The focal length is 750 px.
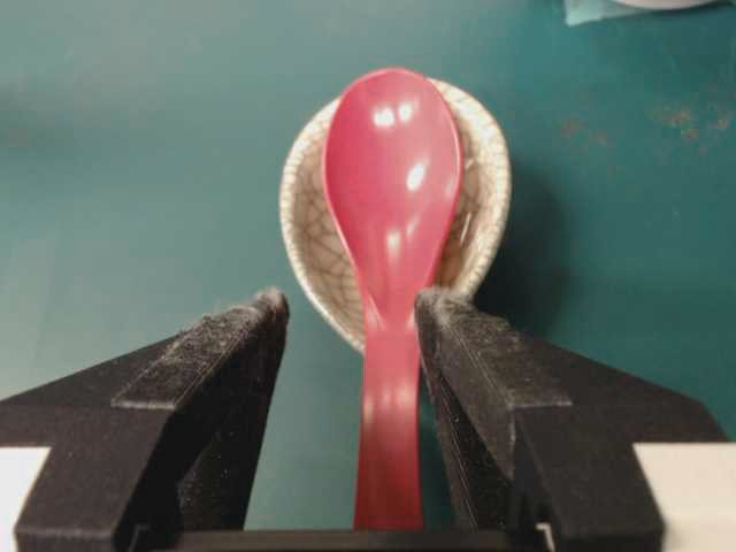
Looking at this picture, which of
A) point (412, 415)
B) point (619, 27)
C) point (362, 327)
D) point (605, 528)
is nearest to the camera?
point (605, 528)

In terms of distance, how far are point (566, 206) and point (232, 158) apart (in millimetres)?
115

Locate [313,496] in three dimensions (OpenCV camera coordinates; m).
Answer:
(-0.013, 0.054, 0.193)

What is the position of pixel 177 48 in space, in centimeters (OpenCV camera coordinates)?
(-7.5, -9.6, 30.2)

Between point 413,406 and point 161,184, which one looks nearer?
point 413,406

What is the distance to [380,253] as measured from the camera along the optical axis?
19.5cm

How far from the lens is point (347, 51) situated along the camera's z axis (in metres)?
0.28

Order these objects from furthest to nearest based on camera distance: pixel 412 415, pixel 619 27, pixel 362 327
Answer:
pixel 619 27
pixel 362 327
pixel 412 415

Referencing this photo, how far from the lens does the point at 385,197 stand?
20.5 cm

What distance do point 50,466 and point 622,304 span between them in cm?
16.1

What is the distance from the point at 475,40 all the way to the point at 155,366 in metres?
0.20

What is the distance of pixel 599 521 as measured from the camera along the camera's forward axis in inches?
2.96

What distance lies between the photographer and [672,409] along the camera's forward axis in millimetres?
91

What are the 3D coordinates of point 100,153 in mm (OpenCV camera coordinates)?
(-98, -50, 278)

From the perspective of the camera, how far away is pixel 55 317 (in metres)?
0.24

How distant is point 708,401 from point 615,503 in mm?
124

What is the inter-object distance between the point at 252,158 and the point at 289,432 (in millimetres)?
104

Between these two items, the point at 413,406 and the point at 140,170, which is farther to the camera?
the point at 140,170

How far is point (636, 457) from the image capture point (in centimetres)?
8.3

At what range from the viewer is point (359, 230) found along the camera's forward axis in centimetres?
20.1

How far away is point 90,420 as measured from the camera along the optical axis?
0.300ft

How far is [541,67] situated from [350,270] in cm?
10.6

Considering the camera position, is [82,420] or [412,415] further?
[412,415]
